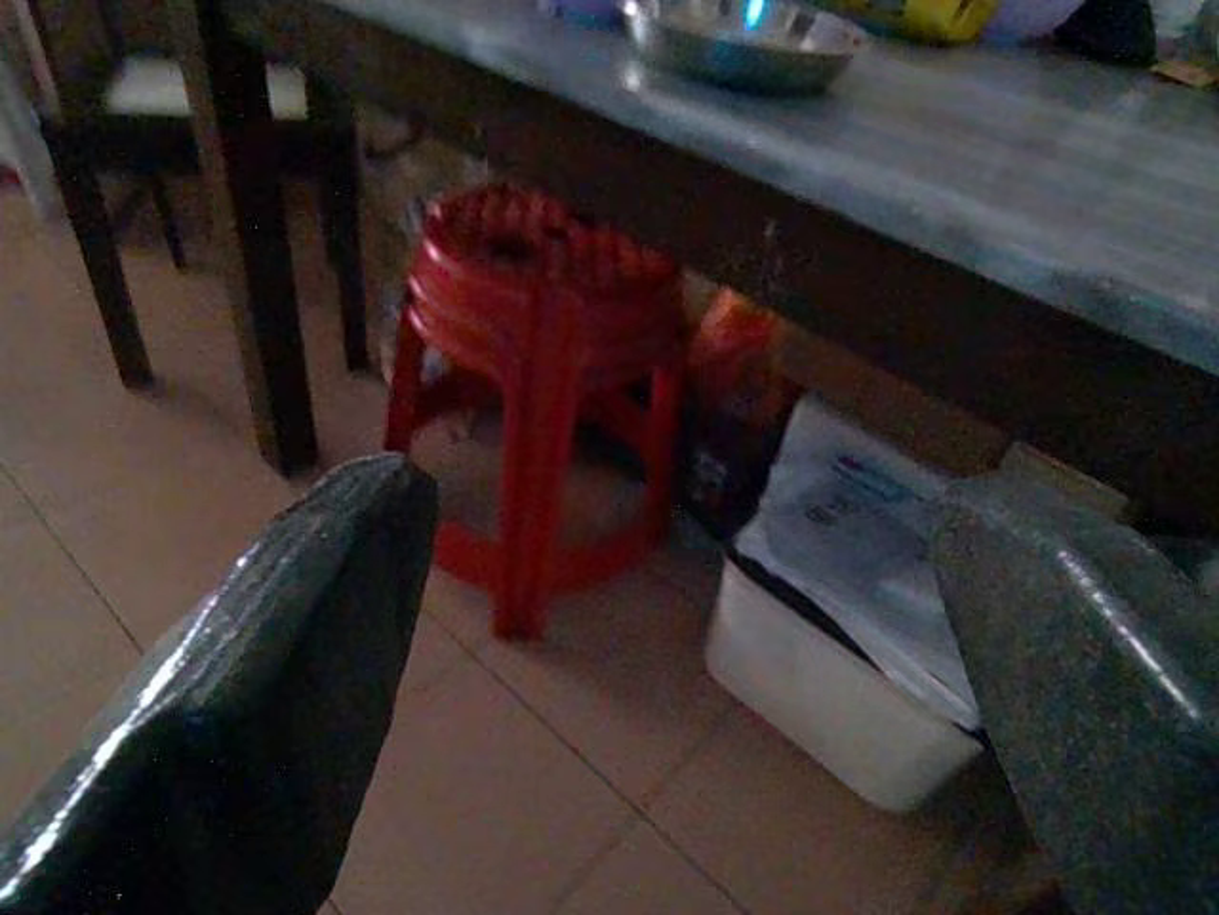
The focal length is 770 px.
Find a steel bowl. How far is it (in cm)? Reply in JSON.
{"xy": [755, 46], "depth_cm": 41.2}
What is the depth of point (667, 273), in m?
0.82
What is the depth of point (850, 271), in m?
0.40
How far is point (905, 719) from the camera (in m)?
0.77
